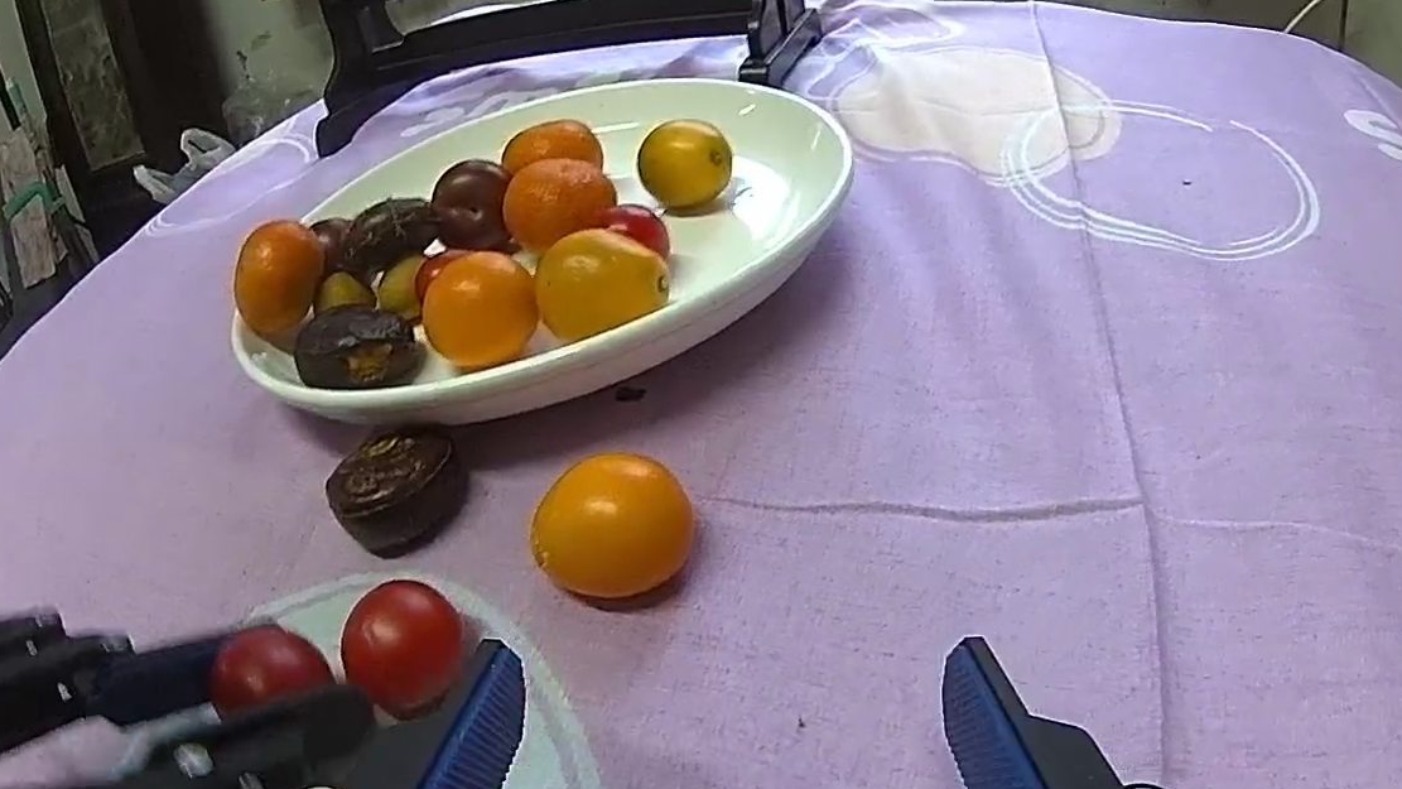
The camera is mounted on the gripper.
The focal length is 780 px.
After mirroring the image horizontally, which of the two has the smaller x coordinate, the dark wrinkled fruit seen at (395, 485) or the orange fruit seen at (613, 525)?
The orange fruit
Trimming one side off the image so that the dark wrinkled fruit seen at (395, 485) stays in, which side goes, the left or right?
Right
